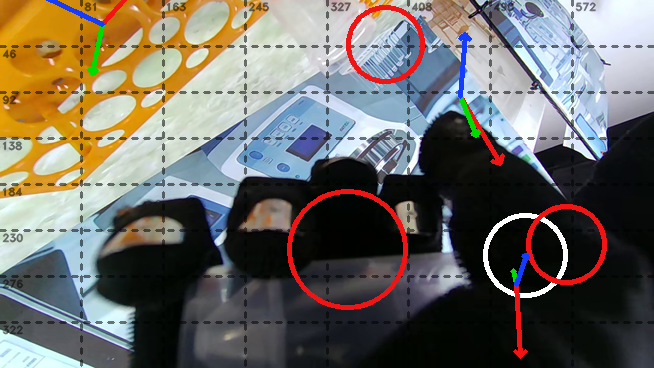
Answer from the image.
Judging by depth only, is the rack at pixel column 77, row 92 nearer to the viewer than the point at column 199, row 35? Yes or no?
yes

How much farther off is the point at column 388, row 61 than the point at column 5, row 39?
1037 millimeters

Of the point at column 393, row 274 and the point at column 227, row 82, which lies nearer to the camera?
the point at column 393, row 274

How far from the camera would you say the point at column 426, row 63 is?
1133 millimeters

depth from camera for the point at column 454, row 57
1124 millimeters

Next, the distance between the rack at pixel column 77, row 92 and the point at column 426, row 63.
1222 millimeters

